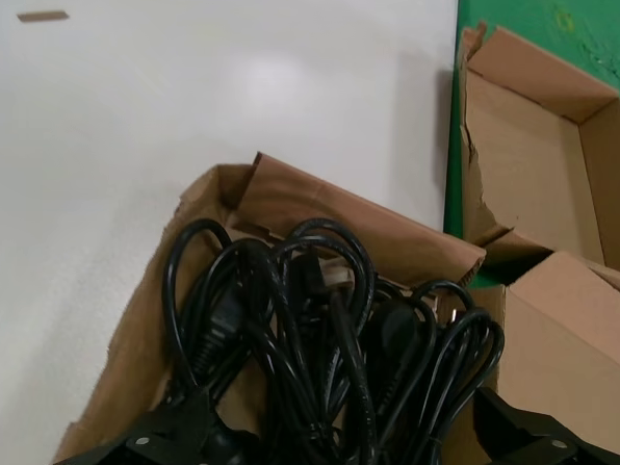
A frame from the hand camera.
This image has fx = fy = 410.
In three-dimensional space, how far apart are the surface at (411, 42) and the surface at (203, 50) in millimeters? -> 233 millimeters.
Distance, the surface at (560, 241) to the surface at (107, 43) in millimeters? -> 446 millimeters.
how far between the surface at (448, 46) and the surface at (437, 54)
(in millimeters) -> 28 millimeters.
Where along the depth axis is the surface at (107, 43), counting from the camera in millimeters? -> 320 millimeters.
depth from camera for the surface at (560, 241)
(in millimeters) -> 400 millimeters.
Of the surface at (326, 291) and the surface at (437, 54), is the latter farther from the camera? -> Yes.
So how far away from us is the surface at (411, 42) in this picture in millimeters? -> 447 millimeters.
